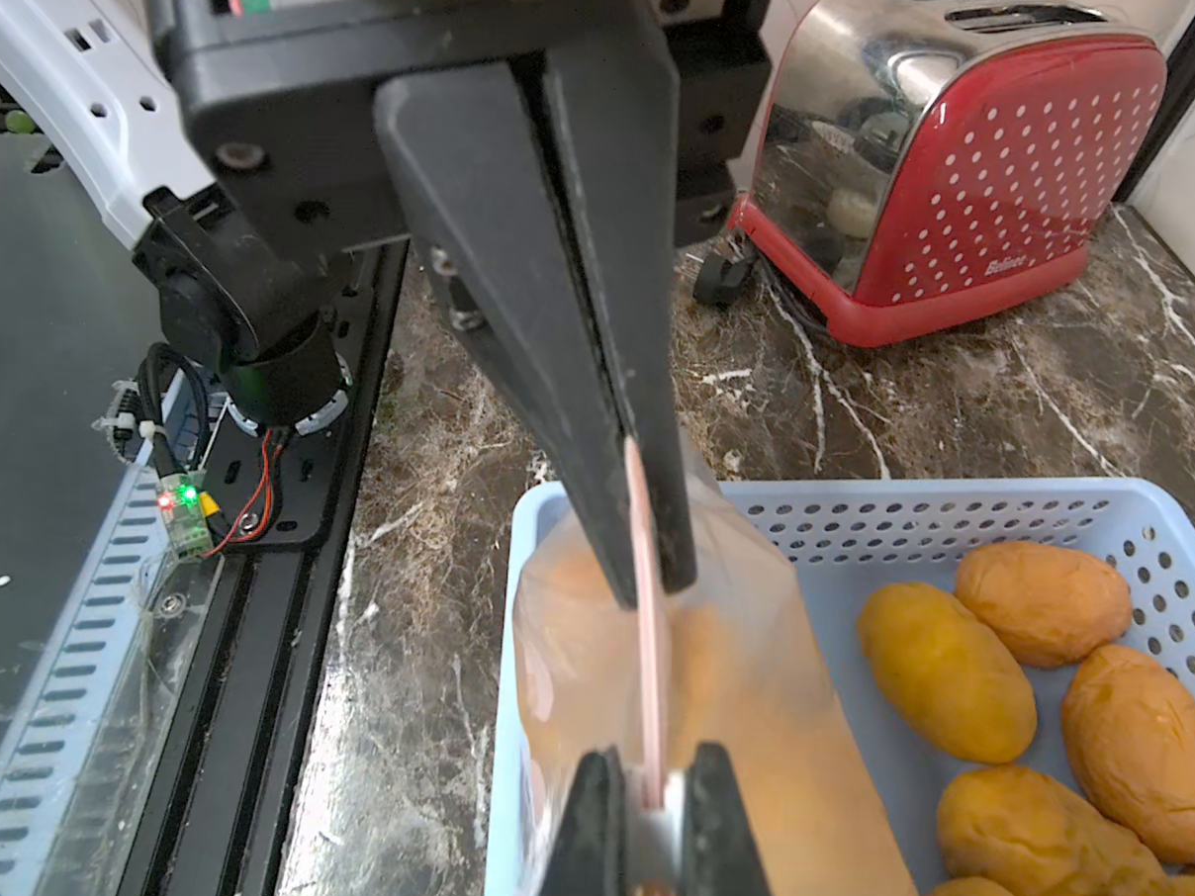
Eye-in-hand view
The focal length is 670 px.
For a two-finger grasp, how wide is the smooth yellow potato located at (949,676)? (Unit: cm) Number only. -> 5.6
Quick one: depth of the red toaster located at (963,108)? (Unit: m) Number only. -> 0.386
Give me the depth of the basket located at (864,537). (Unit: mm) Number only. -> 359
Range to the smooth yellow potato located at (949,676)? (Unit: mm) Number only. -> 302
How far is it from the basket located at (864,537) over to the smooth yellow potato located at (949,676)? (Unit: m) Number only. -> 0.078
